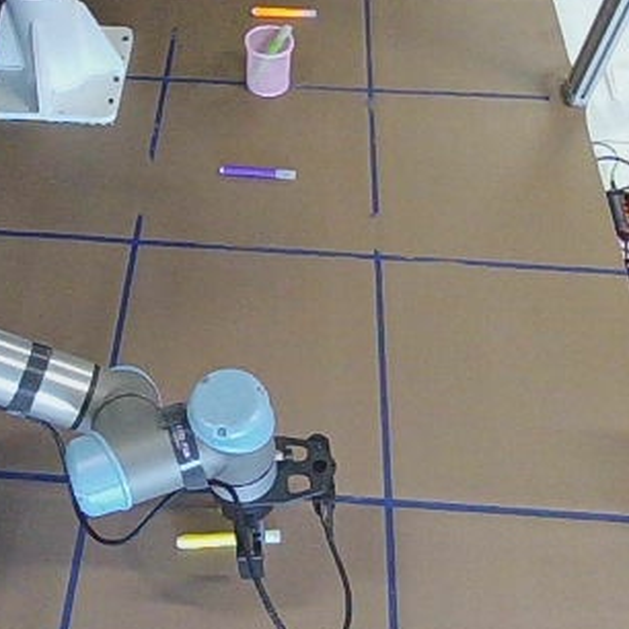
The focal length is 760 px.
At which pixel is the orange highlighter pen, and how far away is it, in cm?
(260, 11), 159.9 cm
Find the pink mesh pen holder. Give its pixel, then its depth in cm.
(270, 77), 143.9 cm
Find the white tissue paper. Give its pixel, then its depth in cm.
(623, 81), 162.5 cm
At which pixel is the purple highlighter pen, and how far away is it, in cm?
(278, 173), 133.6 cm
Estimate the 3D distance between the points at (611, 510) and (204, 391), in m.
0.64
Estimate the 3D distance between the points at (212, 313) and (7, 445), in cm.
35.3
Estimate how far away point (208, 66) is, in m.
1.51
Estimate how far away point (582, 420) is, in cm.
107.5
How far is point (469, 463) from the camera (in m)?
1.04
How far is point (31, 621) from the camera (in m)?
0.93
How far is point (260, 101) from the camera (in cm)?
144.8
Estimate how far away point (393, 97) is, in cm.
145.3
